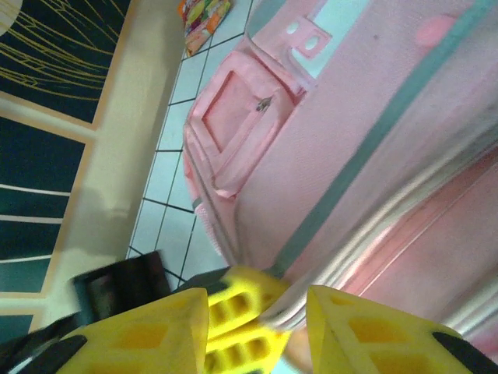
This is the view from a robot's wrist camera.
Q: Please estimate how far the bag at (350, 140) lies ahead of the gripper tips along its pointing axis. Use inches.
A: Around 4.5 in forward.
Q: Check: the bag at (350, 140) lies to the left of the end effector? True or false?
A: false
